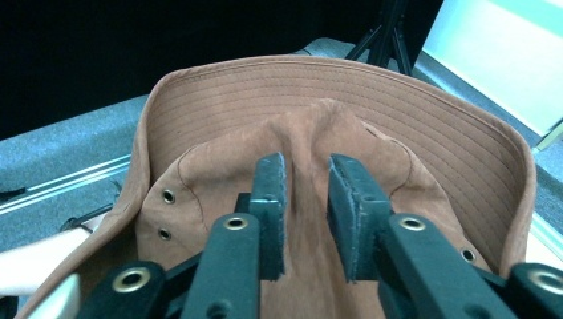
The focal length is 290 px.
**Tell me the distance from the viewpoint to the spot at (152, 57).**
Approximately 1134 millimeters

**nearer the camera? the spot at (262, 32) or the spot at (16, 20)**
The spot at (16, 20)

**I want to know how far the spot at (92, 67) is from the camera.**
Approximately 1042 millimeters

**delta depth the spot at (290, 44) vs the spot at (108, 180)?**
Approximately 340 millimeters

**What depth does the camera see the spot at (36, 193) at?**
Approximately 1085 millimeters

